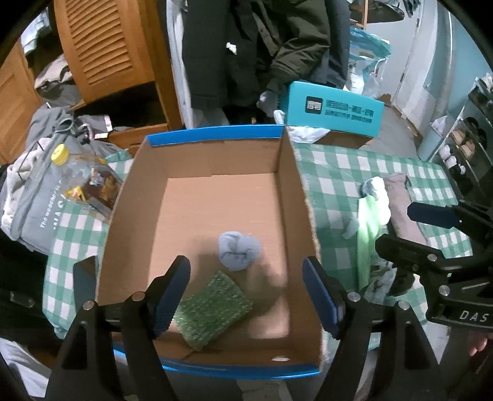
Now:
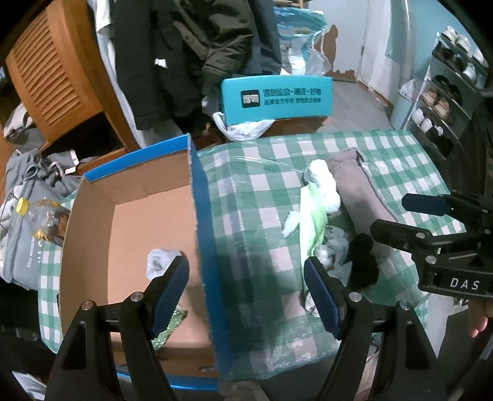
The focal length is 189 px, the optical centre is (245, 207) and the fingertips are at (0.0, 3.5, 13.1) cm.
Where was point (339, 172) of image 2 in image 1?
[391, 191]
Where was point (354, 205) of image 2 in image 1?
[401, 222]
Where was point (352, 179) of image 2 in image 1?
[401, 199]
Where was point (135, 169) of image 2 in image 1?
[211, 145]
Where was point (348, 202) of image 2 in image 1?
[396, 219]
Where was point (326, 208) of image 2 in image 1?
[380, 220]
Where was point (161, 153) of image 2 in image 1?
[247, 135]
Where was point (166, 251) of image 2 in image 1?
[244, 235]
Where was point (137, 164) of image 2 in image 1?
[217, 140]
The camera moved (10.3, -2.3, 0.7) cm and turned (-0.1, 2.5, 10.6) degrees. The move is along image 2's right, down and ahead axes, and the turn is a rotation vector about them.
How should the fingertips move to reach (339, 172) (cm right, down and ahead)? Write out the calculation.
In image 1: (391, 191)
Lens distortion: too large to triangulate
Estimated depth ≈ 29.5 cm
Right of the camera ≈ 16.2 cm
Down from the camera ≈ -6.1 cm
Offset = (right, down, depth) − fingertips = (16.2, -6.1, 29.5) − (0.0, 3.5, 13.1) = (16.2, -9.6, 16.4) cm
Between the fingers? no
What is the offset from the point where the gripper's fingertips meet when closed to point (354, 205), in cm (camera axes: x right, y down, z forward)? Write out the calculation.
In image 1: (401, 222)
Lens distortion: too large to triangulate
Estimated depth ≈ 27.1 cm
Right of the camera ≈ 17.8 cm
Down from the camera ≈ -0.4 cm
Offset = (right, down, depth) − fingertips = (17.8, -0.4, 27.1) − (0.0, 3.5, 13.1) = (17.8, -3.9, 14.0) cm
Between the fingers? no
